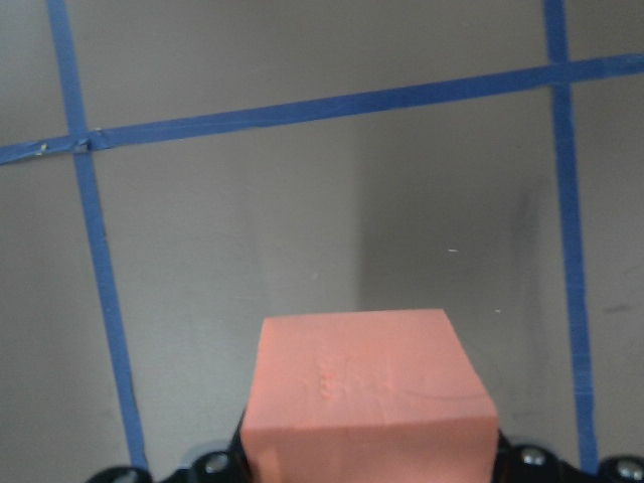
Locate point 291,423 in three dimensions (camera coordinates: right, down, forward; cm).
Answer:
(-0.8, 4.3, 11.2)

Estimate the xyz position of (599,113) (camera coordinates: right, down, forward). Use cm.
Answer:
(13.4, -6.3, 22.5)

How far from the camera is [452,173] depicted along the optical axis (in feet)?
0.76

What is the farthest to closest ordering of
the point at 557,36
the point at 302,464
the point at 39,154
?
the point at 39,154
the point at 557,36
the point at 302,464

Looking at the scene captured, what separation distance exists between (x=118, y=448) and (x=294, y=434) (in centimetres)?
19.8

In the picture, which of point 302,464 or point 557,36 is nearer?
point 302,464

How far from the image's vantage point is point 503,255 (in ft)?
0.78

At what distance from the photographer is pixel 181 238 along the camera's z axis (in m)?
0.24

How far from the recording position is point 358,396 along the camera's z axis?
0.12m

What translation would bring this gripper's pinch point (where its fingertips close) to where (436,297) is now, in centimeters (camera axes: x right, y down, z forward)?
(4.6, -3.0, 8.0)

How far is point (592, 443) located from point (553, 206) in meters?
0.13

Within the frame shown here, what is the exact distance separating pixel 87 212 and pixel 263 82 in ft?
0.38

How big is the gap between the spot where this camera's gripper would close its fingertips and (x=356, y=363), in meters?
0.04

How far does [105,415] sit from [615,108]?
0.31 metres

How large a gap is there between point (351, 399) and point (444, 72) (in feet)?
0.56

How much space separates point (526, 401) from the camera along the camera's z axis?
245 mm

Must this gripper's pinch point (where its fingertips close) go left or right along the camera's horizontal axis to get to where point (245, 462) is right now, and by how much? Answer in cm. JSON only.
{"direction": "left", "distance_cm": 3.2}

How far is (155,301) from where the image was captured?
0.25 m

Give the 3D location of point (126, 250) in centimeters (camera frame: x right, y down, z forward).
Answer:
(-10.4, 0.4, 24.7)

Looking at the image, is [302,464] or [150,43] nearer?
[302,464]

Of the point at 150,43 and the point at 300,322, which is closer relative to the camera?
the point at 300,322

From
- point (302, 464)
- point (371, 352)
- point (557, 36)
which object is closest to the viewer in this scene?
point (302, 464)

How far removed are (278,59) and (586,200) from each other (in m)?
0.17

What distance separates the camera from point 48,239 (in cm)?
24.9

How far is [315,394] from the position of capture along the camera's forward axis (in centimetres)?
12.1

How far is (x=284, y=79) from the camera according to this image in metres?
0.23

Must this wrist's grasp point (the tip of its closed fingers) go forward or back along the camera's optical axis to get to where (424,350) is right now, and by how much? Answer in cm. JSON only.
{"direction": "back", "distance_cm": 2.2}
